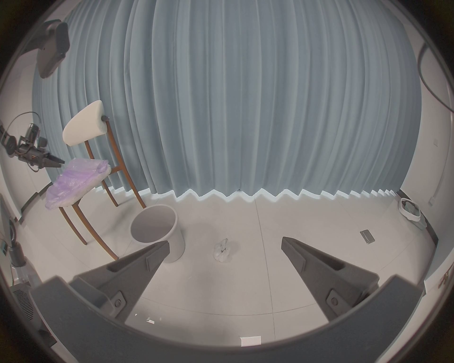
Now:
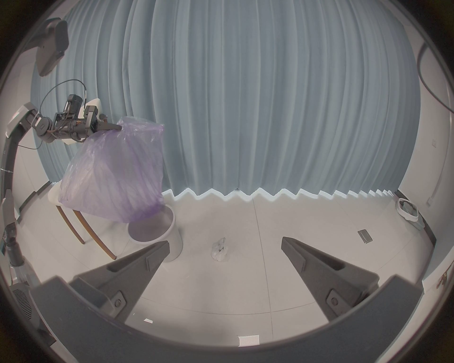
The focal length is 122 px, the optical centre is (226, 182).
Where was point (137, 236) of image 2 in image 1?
[139, 237]
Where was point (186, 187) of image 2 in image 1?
[189, 188]
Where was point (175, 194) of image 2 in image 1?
[177, 195]
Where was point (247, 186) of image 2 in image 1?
[249, 187]
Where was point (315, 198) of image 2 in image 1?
[317, 198]
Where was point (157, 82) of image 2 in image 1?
[159, 84]
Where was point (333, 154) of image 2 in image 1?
[335, 154]
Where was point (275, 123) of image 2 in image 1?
[277, 123]
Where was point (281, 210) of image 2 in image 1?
[283, 211]
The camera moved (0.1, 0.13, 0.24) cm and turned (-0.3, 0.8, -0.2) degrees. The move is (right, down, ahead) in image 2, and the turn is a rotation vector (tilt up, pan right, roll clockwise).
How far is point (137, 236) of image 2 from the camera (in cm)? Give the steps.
Match in image 1: (139, 237)
Lens distortion: too large to triangulate
Depth ≈ 45.4 cm
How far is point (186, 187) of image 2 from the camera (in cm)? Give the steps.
Match in image 1: (189, 188)
Lens distortion: small
With the camera's turn undone = (189, 188) rotated by (0.3, -0.8, 0.2) degrees = (187, 187)
Disparity in x = 187 - 186 = 1 px, too small to triangulate
Depth ≈ 100.7 cm
